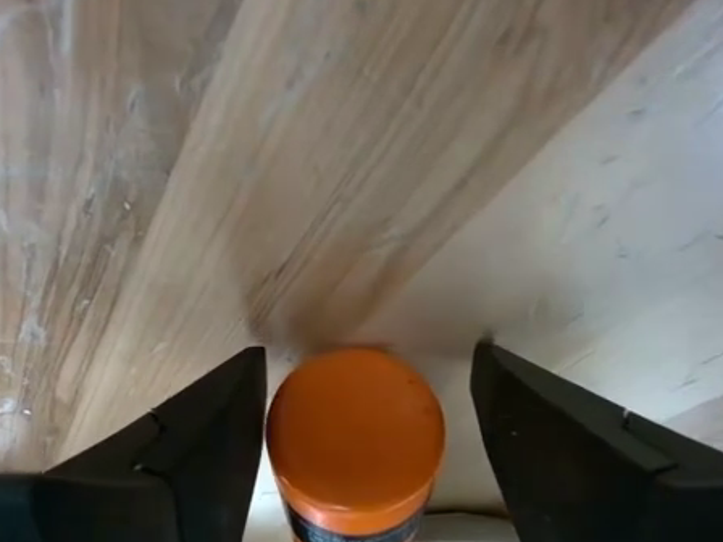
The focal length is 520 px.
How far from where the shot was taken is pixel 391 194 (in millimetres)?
78

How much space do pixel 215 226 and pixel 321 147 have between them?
2.3cm

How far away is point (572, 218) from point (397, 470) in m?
0.050

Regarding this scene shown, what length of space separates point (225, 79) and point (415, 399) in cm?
6.3

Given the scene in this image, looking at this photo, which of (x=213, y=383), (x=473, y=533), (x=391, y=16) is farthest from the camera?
(x=473, y=533)

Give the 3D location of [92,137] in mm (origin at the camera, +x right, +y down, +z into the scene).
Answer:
(-37, -18, 70)

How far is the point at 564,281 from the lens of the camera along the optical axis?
0.308 ft

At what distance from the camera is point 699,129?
2.80 inches

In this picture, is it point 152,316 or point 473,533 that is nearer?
point 152,316

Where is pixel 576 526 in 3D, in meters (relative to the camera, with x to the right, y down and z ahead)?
(0.029, 0.035, 0.072)

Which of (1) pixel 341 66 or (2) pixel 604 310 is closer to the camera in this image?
(1) pixel 341 66

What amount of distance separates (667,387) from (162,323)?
0.112m

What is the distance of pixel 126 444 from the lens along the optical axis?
0.062 metres

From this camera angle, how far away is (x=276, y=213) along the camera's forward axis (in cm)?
8.1

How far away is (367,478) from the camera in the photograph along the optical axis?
0.291 feet

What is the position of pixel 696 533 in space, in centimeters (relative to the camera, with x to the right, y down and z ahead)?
(3.3, 2.6, 5.2)

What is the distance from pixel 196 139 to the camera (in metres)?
0.070

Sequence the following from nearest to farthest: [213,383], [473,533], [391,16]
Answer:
[391,16]
[213,383]
[473,533]

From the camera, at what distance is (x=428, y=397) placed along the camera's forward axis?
97 mm

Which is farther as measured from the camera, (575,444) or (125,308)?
(125,308)

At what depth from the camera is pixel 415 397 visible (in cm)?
9.6

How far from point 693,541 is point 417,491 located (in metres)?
0.045

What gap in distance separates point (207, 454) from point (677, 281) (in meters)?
0.083
